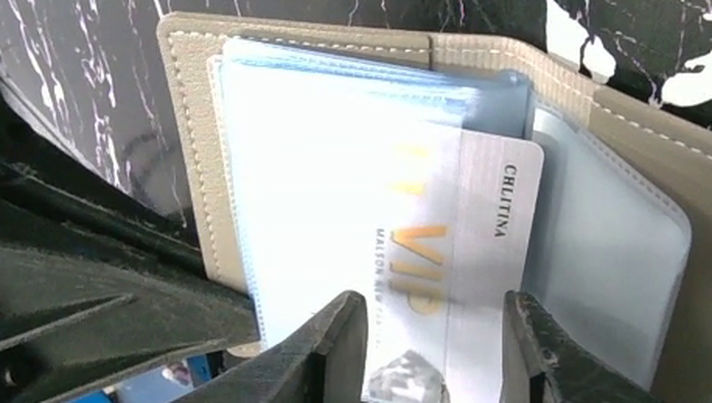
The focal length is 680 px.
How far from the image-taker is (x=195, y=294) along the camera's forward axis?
0.185 metres

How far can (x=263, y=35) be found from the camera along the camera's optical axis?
0.486ft

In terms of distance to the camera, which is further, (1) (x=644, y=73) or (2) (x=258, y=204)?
(2) (x=258, y=204)

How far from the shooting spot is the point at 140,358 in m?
0.200

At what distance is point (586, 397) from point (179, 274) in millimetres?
130

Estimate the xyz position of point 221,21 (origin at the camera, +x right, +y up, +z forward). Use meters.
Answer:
(-0.027, 0.038, 0.149)

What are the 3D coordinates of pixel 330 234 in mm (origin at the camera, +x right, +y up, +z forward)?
(-5, -8, 159)

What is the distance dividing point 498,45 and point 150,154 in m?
0.274

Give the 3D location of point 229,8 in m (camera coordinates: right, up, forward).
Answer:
(-0.042, 0.066, 0.242)

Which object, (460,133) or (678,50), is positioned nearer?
(678,50)

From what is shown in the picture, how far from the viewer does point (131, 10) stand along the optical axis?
1.053ft

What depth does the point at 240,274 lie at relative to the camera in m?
0.185

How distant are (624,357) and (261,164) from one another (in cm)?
8.9

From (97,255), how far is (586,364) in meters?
0.132

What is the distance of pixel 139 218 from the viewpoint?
19.6 centimetres

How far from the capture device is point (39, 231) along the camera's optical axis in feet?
0.590

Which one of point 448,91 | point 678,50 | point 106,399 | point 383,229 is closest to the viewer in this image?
point 678,50

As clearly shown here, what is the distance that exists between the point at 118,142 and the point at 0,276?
0.238 m

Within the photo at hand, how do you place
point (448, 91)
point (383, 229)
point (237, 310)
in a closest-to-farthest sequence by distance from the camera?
point (448, 91) → point (383, 229) → point (237, 310)

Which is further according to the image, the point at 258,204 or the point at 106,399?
the point at 106,399

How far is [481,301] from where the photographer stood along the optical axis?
15.3cm

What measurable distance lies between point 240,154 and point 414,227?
4.2 centimetres

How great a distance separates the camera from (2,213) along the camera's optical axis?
0.584 ft
